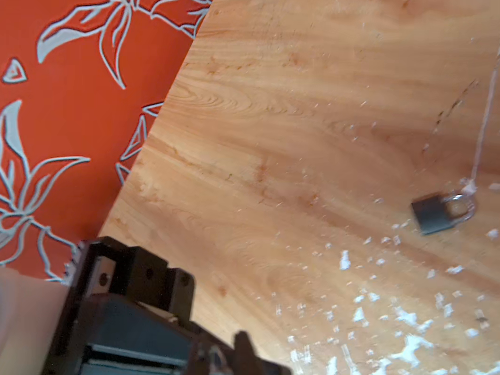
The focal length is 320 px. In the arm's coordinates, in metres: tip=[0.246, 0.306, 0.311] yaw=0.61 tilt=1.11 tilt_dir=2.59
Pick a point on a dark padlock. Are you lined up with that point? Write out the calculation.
Dark padlock: pixel (436, 219)
Going straight down, the gripper lands at: (414, 349)
Offset right in the picture ≈ 0.049 m
Offset up in the picture ≈ 0.105 m
Picture right, in the arm's axes = (cos(yaw), sin(yaw)) = (cos(0.61), sin(0.61)) = (0.820, 0.573)
Picture up, in the arm's axes = (-sin(yaw), cos(yaw)) = (-0.573, 0.820)
Move = offset right × picture right + offset up × picture up = 0.049 × (0.820, 0.573) + 0.105 × (-0.573, 0.820) = (-0.020, 0.114) m
New position = tip + move = (0.246, 0.306) + (-0.020, 0.114) = (0.226, 0.420) m
Distance to move = √((-0.020)² + 0.114²) = 0.116 m
Lined up (within 0.02 m)? 0.116 ≥ 0.02, so no
